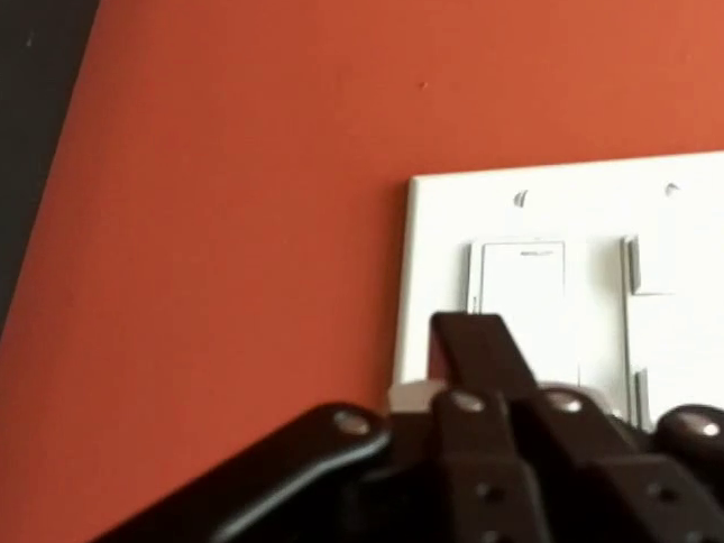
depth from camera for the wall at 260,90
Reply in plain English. It's 0.31 m away.
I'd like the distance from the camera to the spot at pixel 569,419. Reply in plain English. I'd estimate 0.12 m.
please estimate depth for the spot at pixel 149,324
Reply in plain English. Approximately 0.28 m.
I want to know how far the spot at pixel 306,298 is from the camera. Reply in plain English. Looks like 0.27 m.
